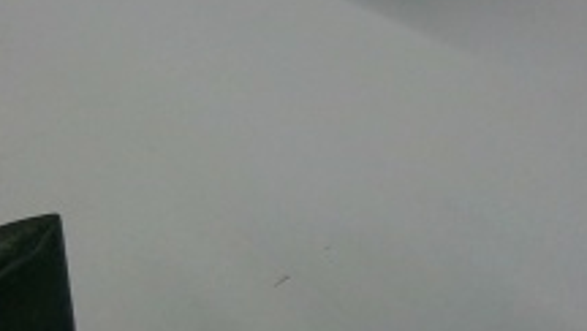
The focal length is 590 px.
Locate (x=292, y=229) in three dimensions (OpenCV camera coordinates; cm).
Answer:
(0.0, 2.2, 20.3)

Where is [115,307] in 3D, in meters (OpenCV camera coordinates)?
(-0.057, 0.046, 0.187)

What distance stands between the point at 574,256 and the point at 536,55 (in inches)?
4.11

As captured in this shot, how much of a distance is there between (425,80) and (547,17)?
0.241 ft

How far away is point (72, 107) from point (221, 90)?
0.210ft

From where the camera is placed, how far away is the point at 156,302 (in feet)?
0.615

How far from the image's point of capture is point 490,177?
21.2cm

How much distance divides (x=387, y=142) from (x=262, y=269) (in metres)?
0.072

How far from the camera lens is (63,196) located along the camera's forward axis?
0.726ft

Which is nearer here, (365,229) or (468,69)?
(365,229)

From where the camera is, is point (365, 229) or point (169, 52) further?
point (169, 52)

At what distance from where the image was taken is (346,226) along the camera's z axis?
0.663ft

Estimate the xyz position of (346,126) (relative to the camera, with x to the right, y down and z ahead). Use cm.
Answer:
(2.1, -1.5, 23.5)

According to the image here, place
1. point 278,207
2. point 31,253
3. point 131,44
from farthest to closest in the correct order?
point 131,44 → point 278,207 → point 31,253

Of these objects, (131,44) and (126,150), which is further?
(131,44)

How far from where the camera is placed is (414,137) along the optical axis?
0.228m

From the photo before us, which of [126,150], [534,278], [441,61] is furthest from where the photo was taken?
[441,61]

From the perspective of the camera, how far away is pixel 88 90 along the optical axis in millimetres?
262

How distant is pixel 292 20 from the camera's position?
286mm

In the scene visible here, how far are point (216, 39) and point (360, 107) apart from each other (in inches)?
3.23

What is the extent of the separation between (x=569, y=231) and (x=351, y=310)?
0.078m

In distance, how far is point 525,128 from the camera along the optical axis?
227 mm

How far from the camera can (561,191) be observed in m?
0.205
